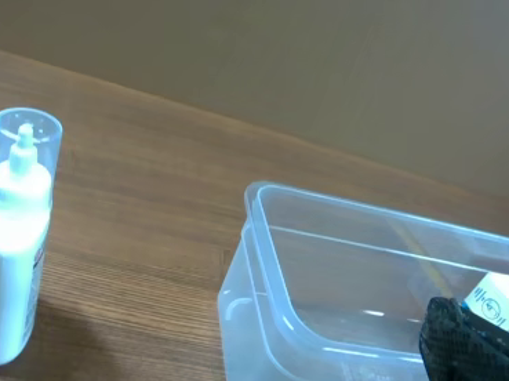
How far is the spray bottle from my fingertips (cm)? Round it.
13

